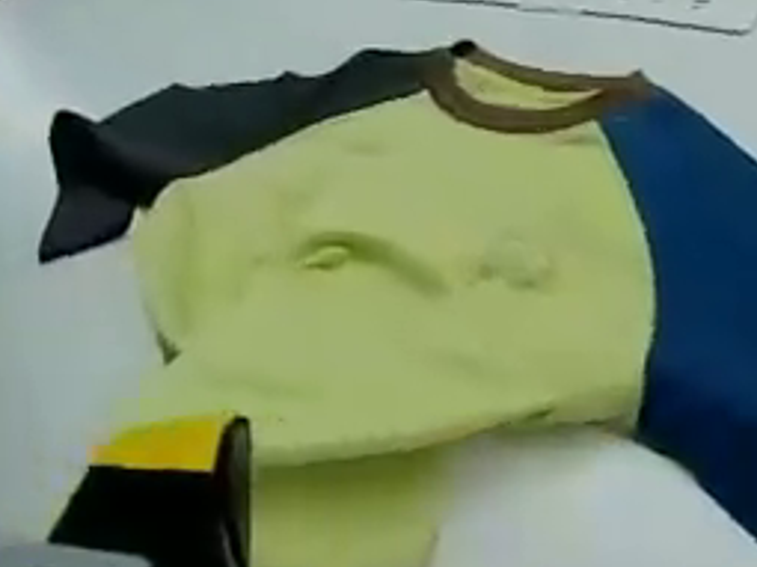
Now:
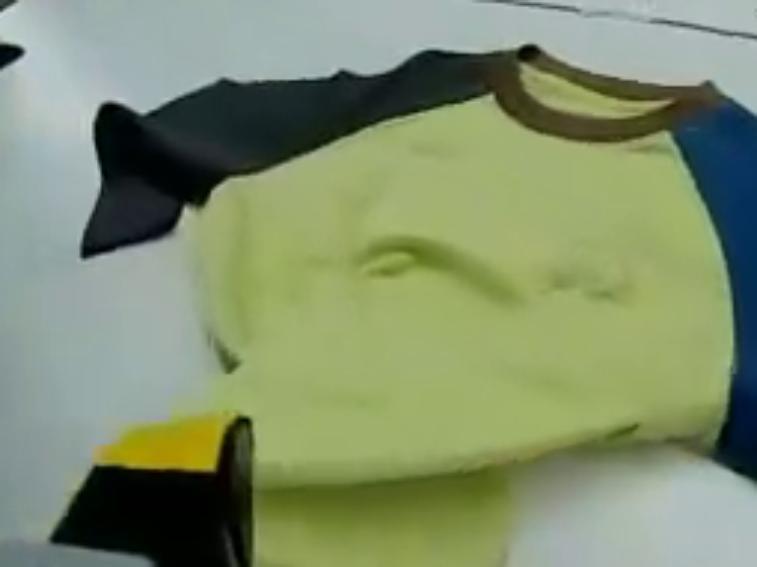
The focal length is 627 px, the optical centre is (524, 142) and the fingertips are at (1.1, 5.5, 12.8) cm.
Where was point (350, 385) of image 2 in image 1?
[281, 373]
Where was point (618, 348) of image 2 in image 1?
[540, 334]
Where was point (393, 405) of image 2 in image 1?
[326, 394]
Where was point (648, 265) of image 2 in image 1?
[572, 253]
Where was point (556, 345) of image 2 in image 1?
[480, 333]
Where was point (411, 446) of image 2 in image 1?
[342, 432]
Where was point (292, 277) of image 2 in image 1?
[234, 275]
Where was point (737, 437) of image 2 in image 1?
[657, 419]
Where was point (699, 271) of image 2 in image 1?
[622, 257]
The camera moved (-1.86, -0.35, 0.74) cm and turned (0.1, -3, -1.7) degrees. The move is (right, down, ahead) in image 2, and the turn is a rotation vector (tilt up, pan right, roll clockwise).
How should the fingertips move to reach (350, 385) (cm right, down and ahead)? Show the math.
Same point in image 1: (281, 373)
Lens distortion: too large to triangulate
Depth by eye ≈ 19.5 cm
Right of the camera ≈ -5.9 cm
Down from the camera ≈ 8.2 cm
From the fingertips = (right, down, depth) - fingertips = (-5.9, 8.2, 19.5) - (1.1, 5.5, 12.8) = (-7.0, 2.7, 6.7) cm
Would the fingertips close on that exact spot? no
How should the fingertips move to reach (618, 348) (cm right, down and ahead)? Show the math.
Same point in image 1: (540, 334)
Lens distortion: small
Without the rotation = (540, 334) rotated by (-0.1, 3, 1.7) degrees = (567, 337)
Disparity in x = 567 - 618 = -51 px
Pixels from centre = 567 - 524 = 43 px
Depth = (focal length × move right - pixels from centre × move ahead) / disparity = (627 × (-1.86) - 43 × 0.74) / (-51) = (-1166.22 - 31.82) / (-51) = -1198.04 / (-51) = 23.5 cm
Right of the camera ≈ 3.7 cm
Down from the camera ≈ 8.1 cm
From the fingertips = (right, down, depth) - fingertips = (3.7, 8.1, 23.5) - (1.1, 5.5, 12.8) = (2.6, 2.6, 10.7) cm
Would the fingertips close on that exact spot? no
